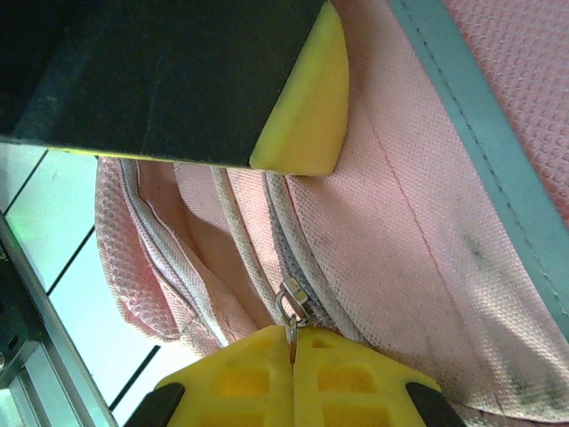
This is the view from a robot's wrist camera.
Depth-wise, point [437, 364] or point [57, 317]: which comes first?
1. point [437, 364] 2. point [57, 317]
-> 1
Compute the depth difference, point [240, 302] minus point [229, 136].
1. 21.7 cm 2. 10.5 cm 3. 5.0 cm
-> 3
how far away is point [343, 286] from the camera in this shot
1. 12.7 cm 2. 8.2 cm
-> 2
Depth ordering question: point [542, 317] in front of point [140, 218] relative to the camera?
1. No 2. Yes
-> 2
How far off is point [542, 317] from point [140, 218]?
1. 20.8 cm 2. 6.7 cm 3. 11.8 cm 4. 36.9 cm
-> 3
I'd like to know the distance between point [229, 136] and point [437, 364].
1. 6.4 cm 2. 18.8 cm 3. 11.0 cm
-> 1
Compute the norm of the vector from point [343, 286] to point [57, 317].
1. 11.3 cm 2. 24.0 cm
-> 2
